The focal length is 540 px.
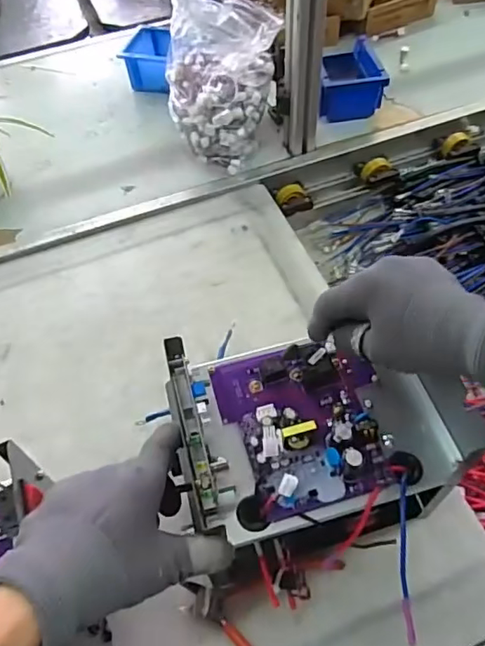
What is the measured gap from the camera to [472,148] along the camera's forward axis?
844 millimetres

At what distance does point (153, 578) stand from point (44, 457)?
0.296 metres

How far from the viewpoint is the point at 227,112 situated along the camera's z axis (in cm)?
72.8

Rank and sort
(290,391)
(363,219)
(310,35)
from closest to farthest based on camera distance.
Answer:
1. (290,391)
2. (310,35)
3. (363,219)

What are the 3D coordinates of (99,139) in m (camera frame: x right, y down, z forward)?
(-0.240, -0.308, 0.873)

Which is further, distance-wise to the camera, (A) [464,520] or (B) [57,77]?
(B) [57,77]

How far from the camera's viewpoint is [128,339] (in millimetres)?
657

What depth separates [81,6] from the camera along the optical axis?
112.4 cm

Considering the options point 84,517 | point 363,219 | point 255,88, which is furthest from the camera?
point 363,219

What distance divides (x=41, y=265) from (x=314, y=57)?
461 millimetres

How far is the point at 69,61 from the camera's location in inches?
39.62

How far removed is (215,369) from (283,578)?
0.182 meters

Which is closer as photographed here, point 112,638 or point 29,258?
point 112,638

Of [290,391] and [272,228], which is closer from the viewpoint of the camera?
[290,391]

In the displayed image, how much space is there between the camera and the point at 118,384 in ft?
2.058

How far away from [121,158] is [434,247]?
50.0cm

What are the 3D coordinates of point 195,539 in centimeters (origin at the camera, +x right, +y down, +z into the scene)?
(-3.0, 13.7, 35.1)

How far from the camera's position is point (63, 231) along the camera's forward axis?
75.7cm

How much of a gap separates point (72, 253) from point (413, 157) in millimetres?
560

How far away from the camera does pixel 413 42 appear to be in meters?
0.963

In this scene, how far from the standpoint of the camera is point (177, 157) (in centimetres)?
82.8

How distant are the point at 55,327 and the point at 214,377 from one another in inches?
11.78

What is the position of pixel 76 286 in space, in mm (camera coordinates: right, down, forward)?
(-221, -49, 706)
